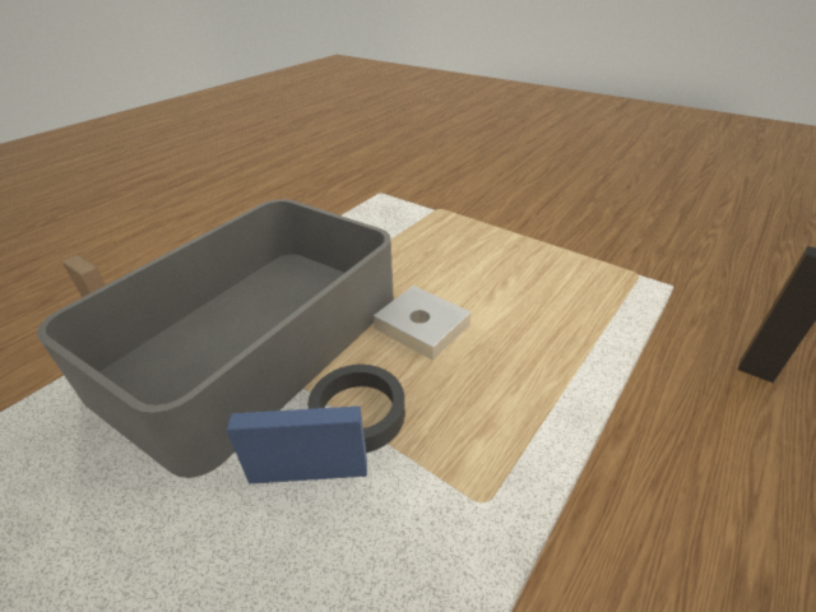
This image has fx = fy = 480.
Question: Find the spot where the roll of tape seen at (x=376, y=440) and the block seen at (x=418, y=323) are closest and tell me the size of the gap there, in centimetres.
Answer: 6.2 cm.

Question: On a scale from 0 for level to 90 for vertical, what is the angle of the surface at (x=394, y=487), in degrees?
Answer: 0 deg.

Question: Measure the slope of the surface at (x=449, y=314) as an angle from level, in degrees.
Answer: 0 deg.

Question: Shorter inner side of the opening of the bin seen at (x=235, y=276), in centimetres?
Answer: 20.5 cm.

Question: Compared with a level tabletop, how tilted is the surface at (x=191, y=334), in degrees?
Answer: 0 deg.

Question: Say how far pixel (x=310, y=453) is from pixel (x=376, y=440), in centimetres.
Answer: 6.9 cm.

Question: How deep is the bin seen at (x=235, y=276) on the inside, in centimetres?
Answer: 9.0 cm.

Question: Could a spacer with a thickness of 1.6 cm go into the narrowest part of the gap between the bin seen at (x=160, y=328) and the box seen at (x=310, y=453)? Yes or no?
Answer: Yes.

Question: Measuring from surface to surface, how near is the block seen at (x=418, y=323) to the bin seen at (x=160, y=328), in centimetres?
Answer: 0.7 cm.

